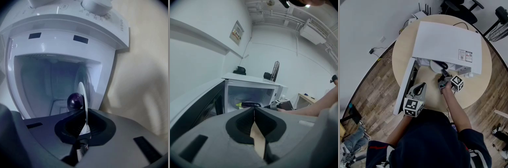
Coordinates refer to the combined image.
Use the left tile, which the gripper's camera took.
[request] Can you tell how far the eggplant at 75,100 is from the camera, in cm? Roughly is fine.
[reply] Around 11 centimeters.
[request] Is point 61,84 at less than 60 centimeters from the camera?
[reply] Yes.
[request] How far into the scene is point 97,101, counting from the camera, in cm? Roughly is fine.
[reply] Around 13 centimeters.
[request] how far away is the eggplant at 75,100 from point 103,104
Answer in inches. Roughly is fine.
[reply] Around 4 inches.
